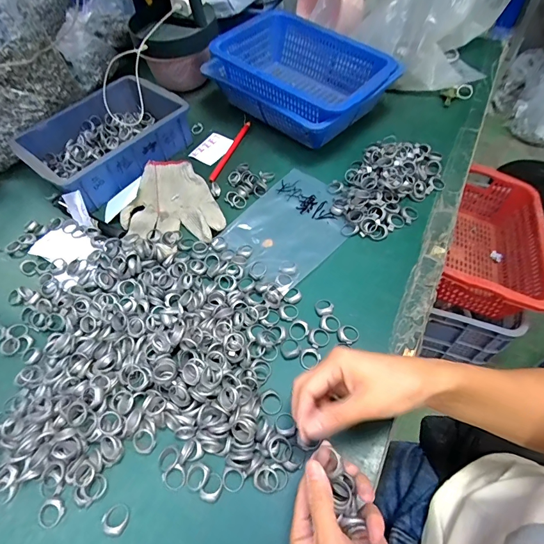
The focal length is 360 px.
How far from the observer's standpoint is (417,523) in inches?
15.80

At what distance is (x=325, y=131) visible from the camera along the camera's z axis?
56.3cm

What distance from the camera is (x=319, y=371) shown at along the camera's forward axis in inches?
12.15

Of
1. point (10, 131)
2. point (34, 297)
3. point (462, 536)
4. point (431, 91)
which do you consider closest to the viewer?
point (462, 536)

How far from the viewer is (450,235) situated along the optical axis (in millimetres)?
488

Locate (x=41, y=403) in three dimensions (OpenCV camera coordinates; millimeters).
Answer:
(-245, 140, 388)

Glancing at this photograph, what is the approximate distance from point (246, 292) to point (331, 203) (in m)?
0.193

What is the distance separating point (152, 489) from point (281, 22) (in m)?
0.782

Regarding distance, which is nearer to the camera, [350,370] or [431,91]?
[350,370]

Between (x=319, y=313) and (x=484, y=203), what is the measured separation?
38.89 inches

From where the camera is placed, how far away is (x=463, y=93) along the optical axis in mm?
681

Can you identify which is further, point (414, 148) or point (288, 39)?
point (288, 39)

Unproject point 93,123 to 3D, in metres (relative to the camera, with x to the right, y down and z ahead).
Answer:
(-0.323, -0.269, 0.658)

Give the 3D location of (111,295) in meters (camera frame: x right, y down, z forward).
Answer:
(-0.205, 0.030, 0.466)

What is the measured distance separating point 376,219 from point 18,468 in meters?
0.493

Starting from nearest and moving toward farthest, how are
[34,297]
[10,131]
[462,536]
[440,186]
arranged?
[462,536] < [34,297] < [440,186] < [10,131]

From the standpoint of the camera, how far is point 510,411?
31.5 cm

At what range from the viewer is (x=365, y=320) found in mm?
426

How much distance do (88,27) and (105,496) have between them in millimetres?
933

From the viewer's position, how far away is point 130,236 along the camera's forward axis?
1.694 ft

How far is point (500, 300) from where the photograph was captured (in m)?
0.849

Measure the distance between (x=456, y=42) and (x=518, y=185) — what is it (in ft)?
1.766

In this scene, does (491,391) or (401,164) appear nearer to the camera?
(491,391)
